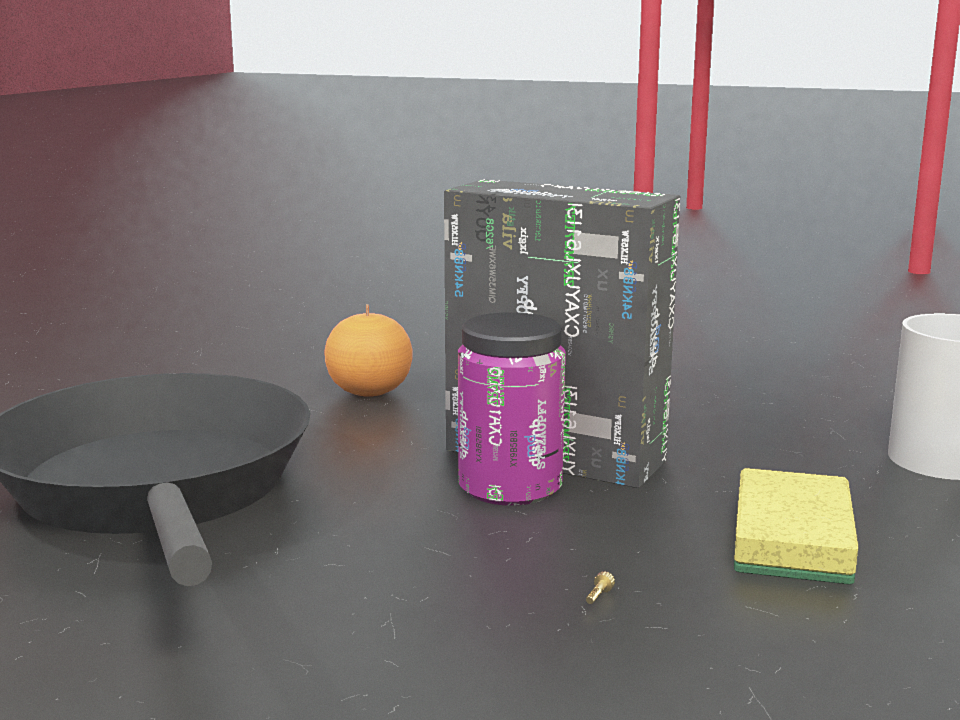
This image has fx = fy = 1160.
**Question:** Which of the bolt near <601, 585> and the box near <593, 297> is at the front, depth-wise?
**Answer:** the bolt

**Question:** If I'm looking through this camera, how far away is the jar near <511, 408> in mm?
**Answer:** 807mm

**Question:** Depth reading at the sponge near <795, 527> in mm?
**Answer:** 740mm

